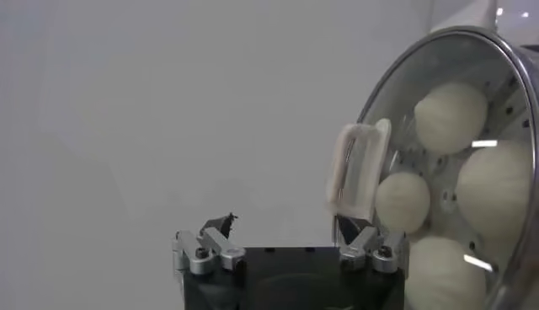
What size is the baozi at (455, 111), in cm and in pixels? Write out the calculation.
Real span ≈ 8.4 cm
Opposite edges: (423, 144), (477, 90)
Apparent span = sqrt((477 - 423)^2 + (144 - 90)^2) = 76 px
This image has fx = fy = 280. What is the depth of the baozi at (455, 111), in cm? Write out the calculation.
Distance = focal length * real span / apparent span = 280 * 8.4 / 76 = 30.9 cm
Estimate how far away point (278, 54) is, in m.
0.59
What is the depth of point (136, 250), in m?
0.52
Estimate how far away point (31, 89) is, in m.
0.51
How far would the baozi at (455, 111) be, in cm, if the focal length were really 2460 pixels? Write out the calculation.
Distance = focal length * real span / apparent span = 2460 * 8.4 / 76 = 271.9 cm
